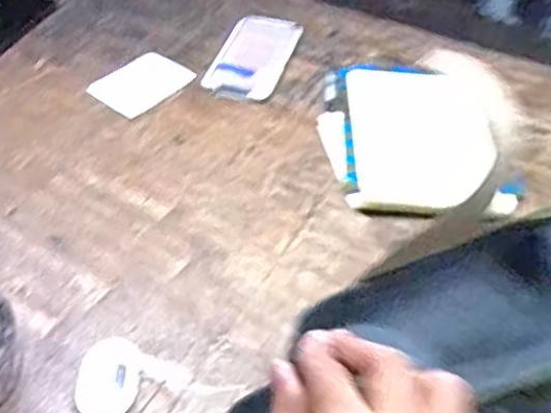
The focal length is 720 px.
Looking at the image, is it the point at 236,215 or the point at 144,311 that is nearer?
the point at 144,311

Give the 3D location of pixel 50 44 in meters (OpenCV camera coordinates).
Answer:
(-0.279, -0.202, 0.849)

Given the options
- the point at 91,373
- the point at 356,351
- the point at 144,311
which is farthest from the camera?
the point at 144,311

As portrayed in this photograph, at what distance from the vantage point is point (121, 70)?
0.82 metres

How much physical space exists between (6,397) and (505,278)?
347 millimetres

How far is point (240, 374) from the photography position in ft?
1.83

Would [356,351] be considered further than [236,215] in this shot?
No

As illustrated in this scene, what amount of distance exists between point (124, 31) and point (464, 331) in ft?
1.96

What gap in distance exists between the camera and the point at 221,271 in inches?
24.68

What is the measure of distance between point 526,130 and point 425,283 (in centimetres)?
42.8

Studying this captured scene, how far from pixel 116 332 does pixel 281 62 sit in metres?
0.41

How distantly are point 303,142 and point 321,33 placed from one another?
21.0cm

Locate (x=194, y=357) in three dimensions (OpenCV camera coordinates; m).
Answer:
(-0.065, 0.117, 0.565)

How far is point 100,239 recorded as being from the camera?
631mm

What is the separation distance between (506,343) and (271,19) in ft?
1.87

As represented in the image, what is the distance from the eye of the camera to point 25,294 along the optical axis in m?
0.58

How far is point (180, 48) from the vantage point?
34.35 inches

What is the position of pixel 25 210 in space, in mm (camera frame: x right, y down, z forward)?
(-235, 5, 647)

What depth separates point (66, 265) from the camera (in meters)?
0.61

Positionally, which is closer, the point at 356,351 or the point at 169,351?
the point at 356,351

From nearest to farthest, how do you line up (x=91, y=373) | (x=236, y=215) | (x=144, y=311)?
(x=91, y=373) → (x=144, y=311) → (x=236, y=215)

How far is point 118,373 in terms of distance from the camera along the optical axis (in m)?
0.53

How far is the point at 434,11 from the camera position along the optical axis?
224.2cm
